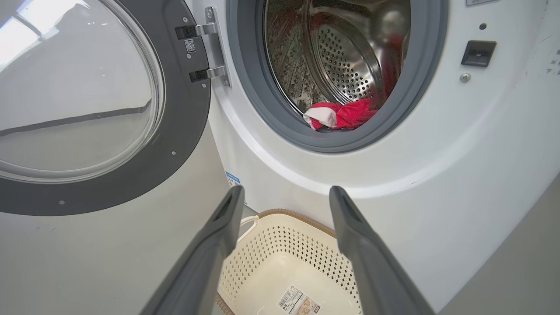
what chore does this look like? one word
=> Laundry
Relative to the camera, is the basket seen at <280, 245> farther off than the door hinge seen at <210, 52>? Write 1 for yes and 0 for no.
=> 1
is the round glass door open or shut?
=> Wide open
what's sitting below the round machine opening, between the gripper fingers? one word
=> Basket
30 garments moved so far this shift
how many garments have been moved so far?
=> 30 garments have been moved so far.
